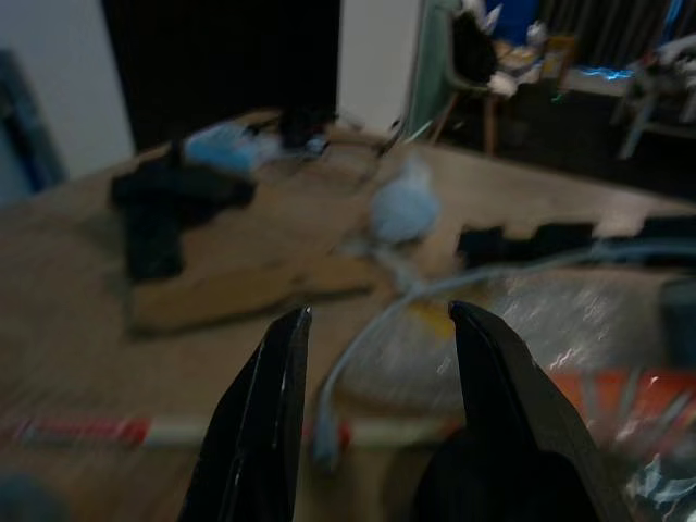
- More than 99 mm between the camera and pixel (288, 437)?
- no
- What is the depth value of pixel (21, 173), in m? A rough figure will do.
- It's about 0.66 m away.
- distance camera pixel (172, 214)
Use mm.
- 327 mm or so.
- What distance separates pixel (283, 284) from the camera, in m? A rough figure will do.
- Depth: 0.27 m.
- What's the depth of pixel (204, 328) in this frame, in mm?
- Around 239 mm.
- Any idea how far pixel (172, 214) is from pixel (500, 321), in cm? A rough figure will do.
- Estimated: 28 cm.
